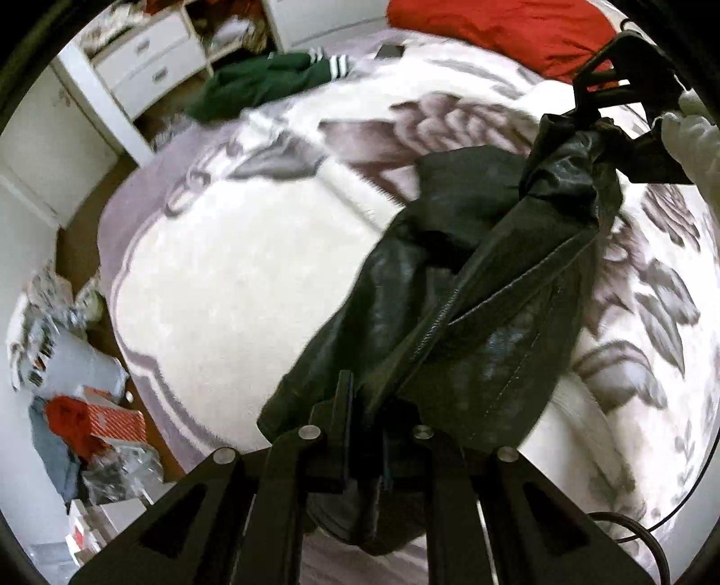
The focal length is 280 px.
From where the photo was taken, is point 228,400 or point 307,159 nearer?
point 228,400

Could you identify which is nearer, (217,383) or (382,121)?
(217,383)

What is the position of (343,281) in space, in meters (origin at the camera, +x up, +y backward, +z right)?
(0.022, -0.271, -0.016)

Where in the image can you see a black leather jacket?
(472, 293)

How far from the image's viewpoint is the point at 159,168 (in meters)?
0.430

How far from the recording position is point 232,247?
0.303 meters

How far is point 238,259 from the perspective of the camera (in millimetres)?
296

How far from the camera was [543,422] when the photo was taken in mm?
189

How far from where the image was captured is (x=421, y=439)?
0.233 feet

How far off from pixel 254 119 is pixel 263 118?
24mm

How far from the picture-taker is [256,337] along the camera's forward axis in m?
0.256

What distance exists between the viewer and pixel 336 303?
259mm

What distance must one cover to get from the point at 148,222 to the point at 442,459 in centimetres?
52.5

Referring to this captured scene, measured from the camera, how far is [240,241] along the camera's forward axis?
30.5cm

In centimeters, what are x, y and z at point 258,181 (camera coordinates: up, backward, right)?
(17.1, -33.9, -14.0)

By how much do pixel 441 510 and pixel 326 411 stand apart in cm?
5.3

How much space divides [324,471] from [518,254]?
114mm

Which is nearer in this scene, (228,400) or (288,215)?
(228,400)
